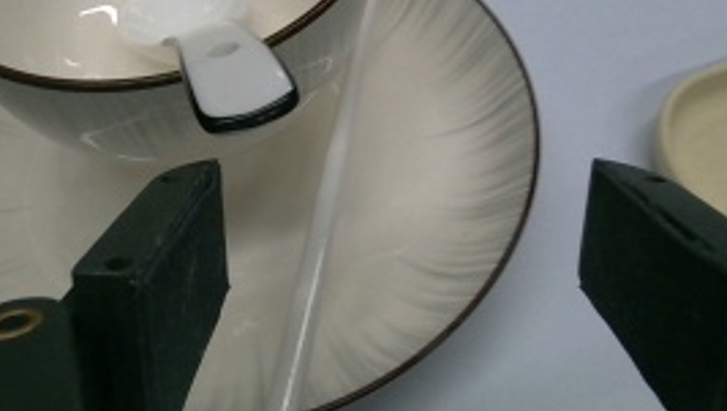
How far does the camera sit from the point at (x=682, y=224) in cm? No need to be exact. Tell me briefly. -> Roughly 8 centimetres from the viewpoint.
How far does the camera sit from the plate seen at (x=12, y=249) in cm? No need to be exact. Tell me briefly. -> Roughly 17 centimetres from the viewpoint.
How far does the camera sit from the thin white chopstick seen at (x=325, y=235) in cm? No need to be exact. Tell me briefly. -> Roughly 17 centimetres from the viewpoint.
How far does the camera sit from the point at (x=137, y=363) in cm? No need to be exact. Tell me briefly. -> Roughly 7 centimetres from the viewpoint.
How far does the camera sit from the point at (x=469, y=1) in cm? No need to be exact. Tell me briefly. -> Roughly 19 centimetres from the viewpoint.
